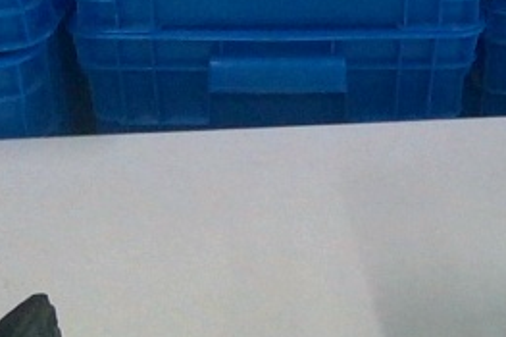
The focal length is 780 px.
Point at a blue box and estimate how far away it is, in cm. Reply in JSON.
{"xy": [208, 79], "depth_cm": 57.9}
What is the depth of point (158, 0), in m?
0.563
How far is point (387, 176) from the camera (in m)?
0.507
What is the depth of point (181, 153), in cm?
53.0
